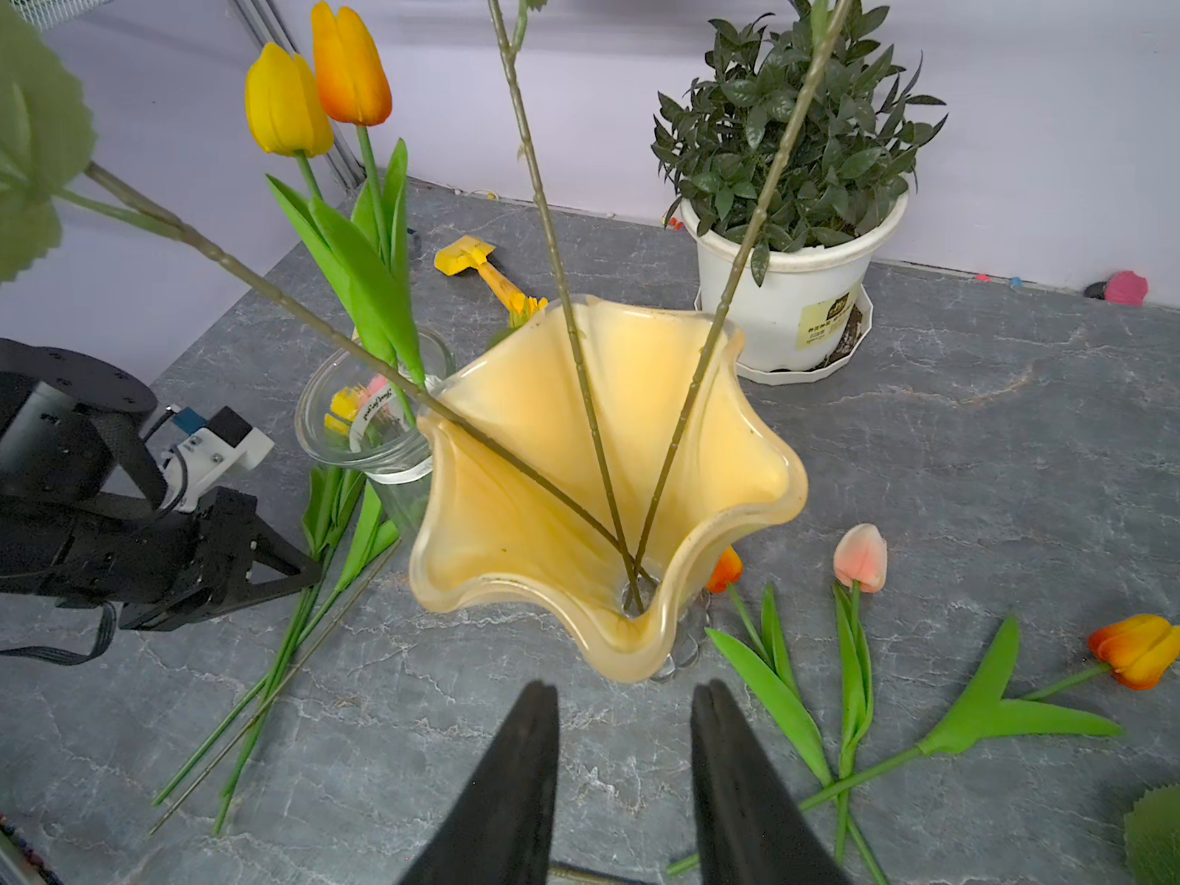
(1) If y grows downward from the top of the photo, does the orange tulip near x=350, y=66 have a smaller y than the peach tulip near x=861, y=557?
Solution: Yes.
(2) If the image were flipped vertically, which would be further left, the peach tulip near x=861, y=557 or the orange tulip near x=350, y=66?
Solution: The orange tulip.
(3) In the picture, is moving to the orange tulip near x=350, y=66 from the centre a move away from or towards the right edge?
Solution: Away from.
(4) Suppose a robot labels objects in order along a horizontal pass, and the peach tulip near x=861, y=557 gets a later label than the yellow tulip near x=287, y=99. Did it start at the left or right?
Solution: Left.
(5) Horizontally in the camera view, the space between the yellow tulip near x=287, y=99 and the orange-yellow tulip near x=1137, y=650 lies on which side of the orange-yellow tulip near x=1137, y=650, left or right?
Solution: Left.
(6) Measuring distance in pixels from the image's bottom edge, which of the orange-yellow tulip near x=1137, y=650 or the orange tulip near x=350, y=66 is farther?
Solution: The orange tulip.
